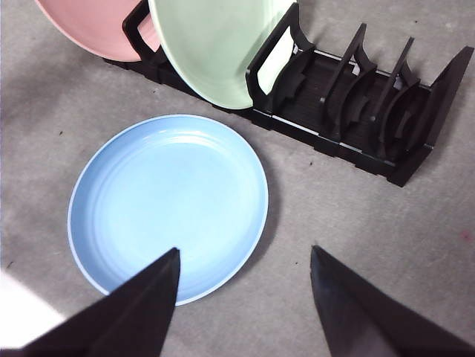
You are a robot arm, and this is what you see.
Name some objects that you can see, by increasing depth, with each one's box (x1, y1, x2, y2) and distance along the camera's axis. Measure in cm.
1. black dish rack: [105, 0, 474, 187], 34.0 cm
2. light green plate: [148, 0, 293, 109], 34.2 cm
3. light blue plate: [68, 115, 268, 305], 36.0 cm
4. pink plate: [36, 0, 160, 62], 38.5 cm

